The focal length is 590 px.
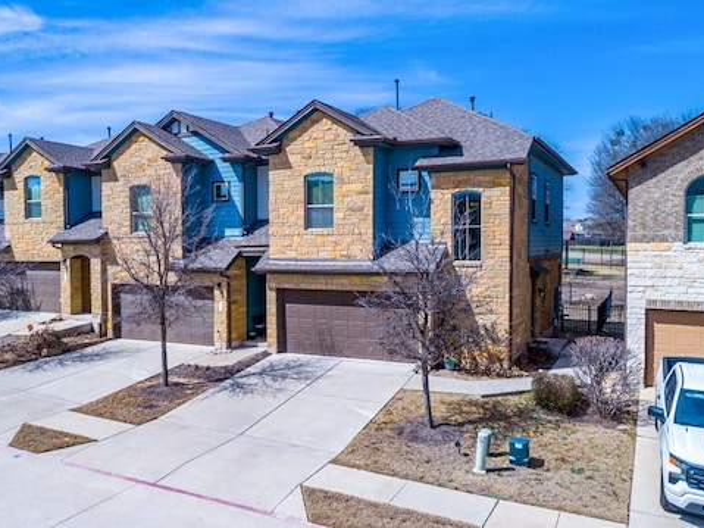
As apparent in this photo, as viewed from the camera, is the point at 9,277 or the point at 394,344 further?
the point at 9,277

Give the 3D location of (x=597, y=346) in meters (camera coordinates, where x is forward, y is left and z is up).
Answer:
(13.82, -5.61, -1.88)

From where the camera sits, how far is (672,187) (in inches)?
611

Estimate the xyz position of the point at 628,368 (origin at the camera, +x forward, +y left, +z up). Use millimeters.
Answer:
(13946, -6358, -2405)

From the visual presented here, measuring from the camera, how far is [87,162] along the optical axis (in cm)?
2448

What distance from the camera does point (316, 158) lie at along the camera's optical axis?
18.8m

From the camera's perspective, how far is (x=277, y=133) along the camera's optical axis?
19.0m

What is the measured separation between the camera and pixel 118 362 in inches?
746

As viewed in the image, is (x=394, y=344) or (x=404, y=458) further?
(x=394, y=344)

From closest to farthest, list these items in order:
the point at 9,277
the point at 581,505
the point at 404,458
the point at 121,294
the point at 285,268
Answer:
the point at 581,505 < the point at 404,458 < the point at 285,268 < the point at 121,294 < the point at 9,277

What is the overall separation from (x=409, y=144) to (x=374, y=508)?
12.0 m

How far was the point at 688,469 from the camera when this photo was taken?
8973 mm

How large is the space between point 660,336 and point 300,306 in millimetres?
10387

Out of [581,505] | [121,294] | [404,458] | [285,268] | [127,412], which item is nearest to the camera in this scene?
[581,505]

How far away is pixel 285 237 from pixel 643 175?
10494mm

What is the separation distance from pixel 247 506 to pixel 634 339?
11434mm

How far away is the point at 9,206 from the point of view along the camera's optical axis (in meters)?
27.0

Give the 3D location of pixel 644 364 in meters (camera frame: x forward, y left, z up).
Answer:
(15.97, -7.70, -2.63)

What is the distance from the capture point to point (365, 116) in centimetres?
2114

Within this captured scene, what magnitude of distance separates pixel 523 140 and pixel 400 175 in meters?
3.83

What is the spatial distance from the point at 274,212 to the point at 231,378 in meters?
5.73

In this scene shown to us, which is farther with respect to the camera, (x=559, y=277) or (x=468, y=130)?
(x=559, y=277)

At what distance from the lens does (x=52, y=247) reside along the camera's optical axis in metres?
25.7
